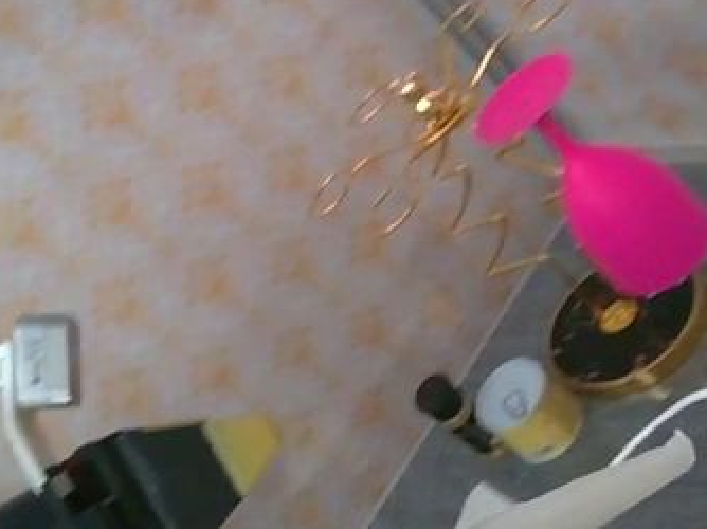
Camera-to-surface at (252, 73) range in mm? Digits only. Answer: 843
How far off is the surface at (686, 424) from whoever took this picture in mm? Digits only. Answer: 671
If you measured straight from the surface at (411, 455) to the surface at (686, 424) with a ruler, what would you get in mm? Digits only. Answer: 315
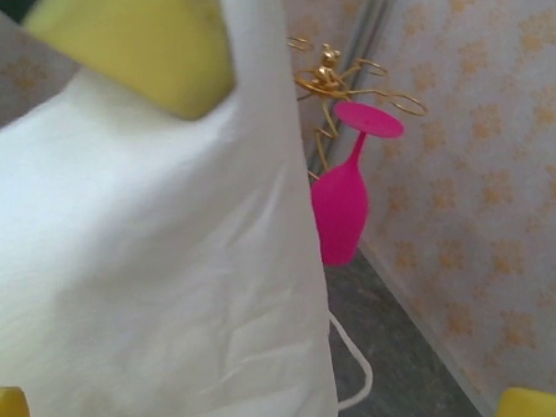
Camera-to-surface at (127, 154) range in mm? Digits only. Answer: 109
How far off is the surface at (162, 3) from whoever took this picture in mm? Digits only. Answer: 93
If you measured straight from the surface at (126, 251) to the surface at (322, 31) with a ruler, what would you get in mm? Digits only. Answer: 806
